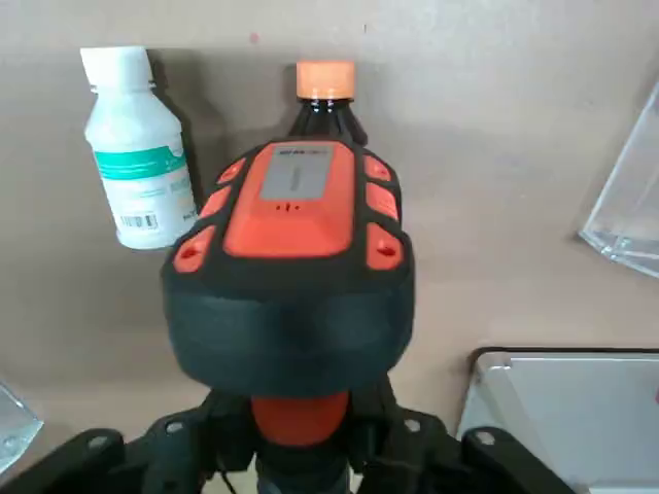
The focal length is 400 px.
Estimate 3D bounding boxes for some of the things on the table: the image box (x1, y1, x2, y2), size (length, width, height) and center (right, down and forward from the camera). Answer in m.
white plastic bottle: [80, 46, 197, 249], [0.096, 0.041, 0.043], [-0.097, -0.053, 0.211] m

